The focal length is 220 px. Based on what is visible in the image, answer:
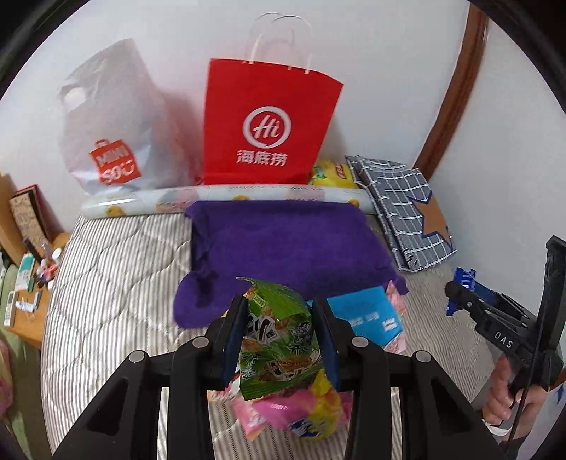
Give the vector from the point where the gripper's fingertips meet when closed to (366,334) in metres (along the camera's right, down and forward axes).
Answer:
(0.106, 0.073, 0.104)

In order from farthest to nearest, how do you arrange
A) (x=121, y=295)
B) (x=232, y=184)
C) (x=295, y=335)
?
(x=232, y=184)
(x=121, y=295)
(x=295, y=335)

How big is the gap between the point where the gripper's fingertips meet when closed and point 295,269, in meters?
0.218

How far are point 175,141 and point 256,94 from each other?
0.170m

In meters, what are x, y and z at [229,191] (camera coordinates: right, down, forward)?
(-0.090, -0.097, 0.373)

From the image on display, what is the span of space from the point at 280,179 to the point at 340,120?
24.1 cm

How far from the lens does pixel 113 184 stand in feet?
0.995

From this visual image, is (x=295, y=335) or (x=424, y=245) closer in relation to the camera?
(x=295, y=335)

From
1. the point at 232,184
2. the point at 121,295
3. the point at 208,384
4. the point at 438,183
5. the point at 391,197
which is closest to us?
the point at 208,384

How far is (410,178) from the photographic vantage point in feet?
1.720

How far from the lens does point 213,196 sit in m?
0.365

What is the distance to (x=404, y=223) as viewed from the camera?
0.443 meters

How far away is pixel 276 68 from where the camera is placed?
258 millimetres

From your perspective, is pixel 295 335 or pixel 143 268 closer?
pixel 295 335

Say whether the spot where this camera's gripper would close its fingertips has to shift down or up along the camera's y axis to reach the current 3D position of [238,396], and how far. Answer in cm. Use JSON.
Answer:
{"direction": "down", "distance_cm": 11.7}

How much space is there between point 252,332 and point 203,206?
29.9cm

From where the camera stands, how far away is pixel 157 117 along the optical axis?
0.267 metres

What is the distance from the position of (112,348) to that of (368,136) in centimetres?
72.4

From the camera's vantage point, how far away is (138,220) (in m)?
0.348

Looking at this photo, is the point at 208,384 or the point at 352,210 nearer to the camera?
the point at 208,384

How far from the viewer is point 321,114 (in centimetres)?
33.5

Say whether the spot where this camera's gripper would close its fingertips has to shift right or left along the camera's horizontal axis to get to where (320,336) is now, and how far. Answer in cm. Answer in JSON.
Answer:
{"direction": "right", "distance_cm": 1.9}

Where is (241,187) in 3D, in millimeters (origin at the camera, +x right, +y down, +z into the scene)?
(-68, -107, 380)

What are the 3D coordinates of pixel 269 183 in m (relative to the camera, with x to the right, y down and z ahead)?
(-0.021, -0.130, 0.441)

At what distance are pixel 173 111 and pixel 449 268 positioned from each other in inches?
30.57

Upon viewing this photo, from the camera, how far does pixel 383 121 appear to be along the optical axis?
486 mm

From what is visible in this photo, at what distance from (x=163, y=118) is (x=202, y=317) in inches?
12.87
